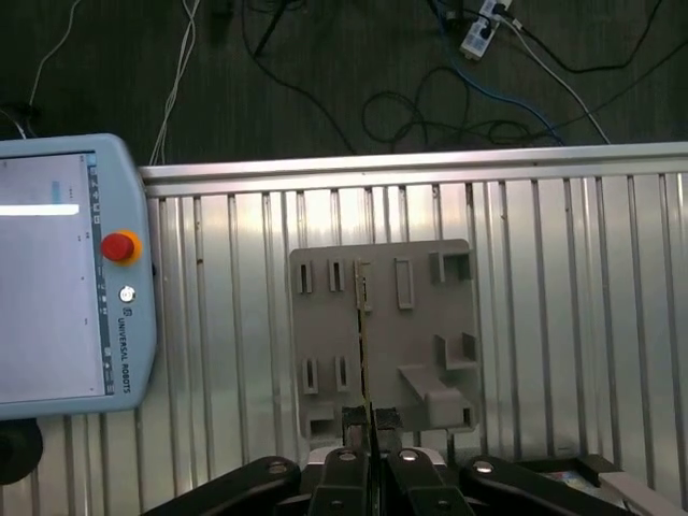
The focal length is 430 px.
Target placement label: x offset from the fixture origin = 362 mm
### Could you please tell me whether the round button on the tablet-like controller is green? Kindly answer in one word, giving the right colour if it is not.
Red

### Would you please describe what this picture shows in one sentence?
A black gripper is seen from above near a grey moulded holder on a ribbed metal work surface, with a control tablet at the left and cables on the dark floor beyond.

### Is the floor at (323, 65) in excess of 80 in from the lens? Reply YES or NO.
NO.

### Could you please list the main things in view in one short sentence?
In view are a grey plastic holder, a ribbed metal table, a control tablet, a black gripper, cables and a power strip.

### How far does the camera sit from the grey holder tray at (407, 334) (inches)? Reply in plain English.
Maybe 19.2 in.

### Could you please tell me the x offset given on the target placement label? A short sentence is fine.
The x offset given on the label is 362 mm.

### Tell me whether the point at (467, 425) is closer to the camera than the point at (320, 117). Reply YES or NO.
YES.

